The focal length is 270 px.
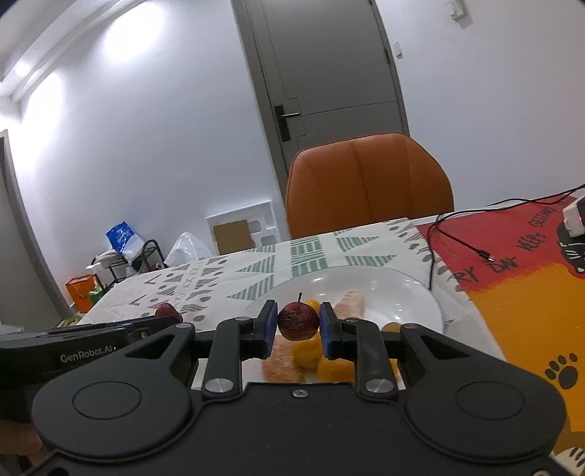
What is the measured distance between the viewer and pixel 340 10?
1246mm

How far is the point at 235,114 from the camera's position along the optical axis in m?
1.53

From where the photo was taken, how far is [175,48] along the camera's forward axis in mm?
1331

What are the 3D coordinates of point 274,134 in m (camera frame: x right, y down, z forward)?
(-0.158, -0.653, 1.577)

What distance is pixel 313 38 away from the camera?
52.61 inches

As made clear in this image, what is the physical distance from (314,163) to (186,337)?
2.287ft

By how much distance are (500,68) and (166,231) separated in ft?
6.89

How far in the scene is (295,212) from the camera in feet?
2.25

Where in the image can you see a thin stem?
[299,297]

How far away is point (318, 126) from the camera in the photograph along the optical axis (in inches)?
61.28

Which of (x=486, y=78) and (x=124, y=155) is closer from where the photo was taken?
(x=486, y=78)

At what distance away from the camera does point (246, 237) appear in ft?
5.82

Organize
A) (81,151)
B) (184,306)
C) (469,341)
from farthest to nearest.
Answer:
1. (81,151)
2. (184,306)
3. (469,341)

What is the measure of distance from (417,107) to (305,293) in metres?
1.44

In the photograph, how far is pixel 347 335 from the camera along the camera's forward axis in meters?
0.09

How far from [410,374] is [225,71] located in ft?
5.93

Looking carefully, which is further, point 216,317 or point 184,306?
point 184,306

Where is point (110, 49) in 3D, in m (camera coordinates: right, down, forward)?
(-1.429, -1.435, 1.272)
